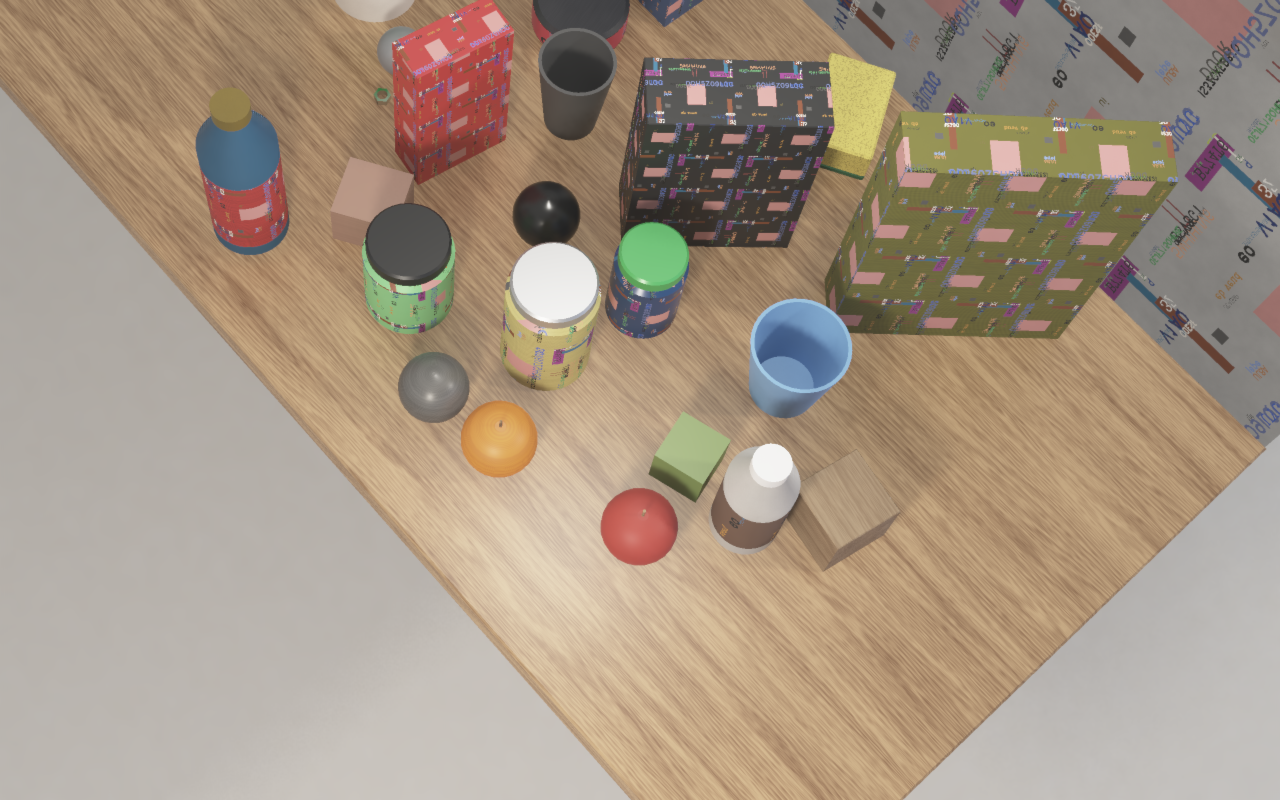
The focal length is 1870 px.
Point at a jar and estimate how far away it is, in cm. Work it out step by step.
Position in the image: (408, 268)
Endpoints: (363, 268), (454, 268)
Size in the image = 454 - 363 = 91 px
Physical size ~ 7.0 cm
Depth = focal length * physical size / size in the image = 1870 * 7.0 / 91 = 143.8 cm
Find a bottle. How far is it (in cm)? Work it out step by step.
Position in the image: (754, 499)
Endpoints: (722, 482), (787, 514)
Size in the image = sqrt((787 - 722)**2 + (514 - 482)**2) = 72 px
Physical size ~ 5.4 cm
Depth = focal length * physical size / size in the image = 1870 * 5.4 / 72 = 140.2 cm
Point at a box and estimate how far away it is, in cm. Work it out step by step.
Position in the image: (995, 222)
Endpoints: (851, 221), (1139, 232)
Size in the image = sqrt((1139 - 851)**2 + (232 - 221)**2) = 288 px
Physical size ~ 21.8 cm
Depth = focal length * physical size / size in the image = 1870 * 21.8 / 288 = 141.5 cm
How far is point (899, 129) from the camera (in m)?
1.34
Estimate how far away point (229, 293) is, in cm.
153.0
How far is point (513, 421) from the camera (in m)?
1.46
